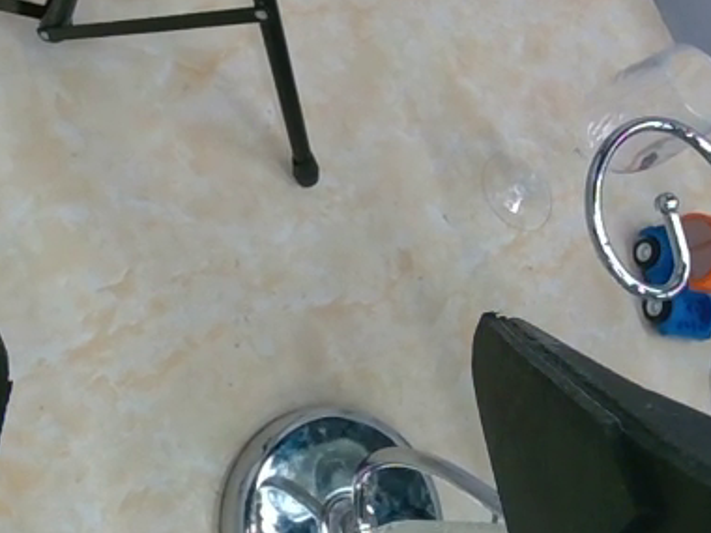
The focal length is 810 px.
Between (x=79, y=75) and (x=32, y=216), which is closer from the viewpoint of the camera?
(x=32, y=216)

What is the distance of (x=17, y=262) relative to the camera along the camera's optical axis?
466 millimetres

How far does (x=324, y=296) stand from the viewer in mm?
565

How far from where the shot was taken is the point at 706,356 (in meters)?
0.73

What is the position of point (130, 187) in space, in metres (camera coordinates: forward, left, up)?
(0.518, 0.149, 0.052)

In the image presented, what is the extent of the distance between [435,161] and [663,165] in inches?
10.33

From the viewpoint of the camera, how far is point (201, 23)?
1.507ft

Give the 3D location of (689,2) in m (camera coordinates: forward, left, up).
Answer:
(0.934, -0.366, 0.294)

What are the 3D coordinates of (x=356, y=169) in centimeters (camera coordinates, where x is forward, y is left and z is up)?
(61.6, 0.1, 7.4)

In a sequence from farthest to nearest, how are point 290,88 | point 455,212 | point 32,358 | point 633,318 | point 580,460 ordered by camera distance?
point 633,318
point 455,212
point 290,88
point 32,358
point 580,460

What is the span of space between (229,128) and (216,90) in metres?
0.03

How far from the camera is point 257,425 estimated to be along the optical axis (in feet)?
1.68

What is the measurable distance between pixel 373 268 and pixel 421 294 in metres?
0.04

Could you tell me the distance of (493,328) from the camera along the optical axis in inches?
5.76

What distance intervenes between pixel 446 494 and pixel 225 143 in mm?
284

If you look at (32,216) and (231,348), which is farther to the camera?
(231,348)

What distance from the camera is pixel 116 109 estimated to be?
0.53 metres

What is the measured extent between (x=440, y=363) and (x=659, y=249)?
0.787 feet

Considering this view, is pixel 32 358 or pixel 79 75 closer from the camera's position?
pixel 32 358

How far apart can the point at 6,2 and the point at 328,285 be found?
278 mm

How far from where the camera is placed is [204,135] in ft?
1.83

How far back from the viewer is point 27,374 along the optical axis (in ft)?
1.48

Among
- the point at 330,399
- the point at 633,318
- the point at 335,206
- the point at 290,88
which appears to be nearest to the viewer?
the point at 290,88
